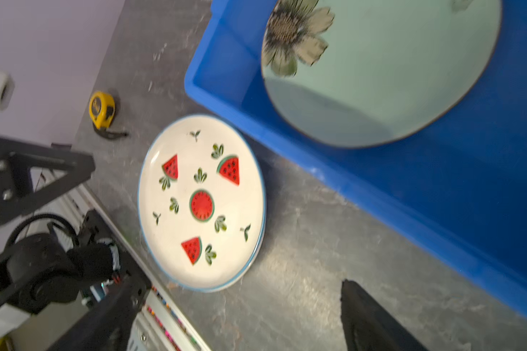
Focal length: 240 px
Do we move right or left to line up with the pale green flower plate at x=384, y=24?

right

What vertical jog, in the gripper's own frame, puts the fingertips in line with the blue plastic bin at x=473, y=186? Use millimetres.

24 mm down

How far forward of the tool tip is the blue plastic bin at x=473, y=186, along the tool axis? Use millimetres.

about 106 mm

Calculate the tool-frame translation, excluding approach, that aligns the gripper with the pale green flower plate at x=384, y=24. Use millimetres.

146 mm to the right / 89 mm up

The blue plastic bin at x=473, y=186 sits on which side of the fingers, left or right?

right

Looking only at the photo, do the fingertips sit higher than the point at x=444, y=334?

yes

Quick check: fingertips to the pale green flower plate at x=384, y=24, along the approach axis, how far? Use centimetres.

about 19.9 cm

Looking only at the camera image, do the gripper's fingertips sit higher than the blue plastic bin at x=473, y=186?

no

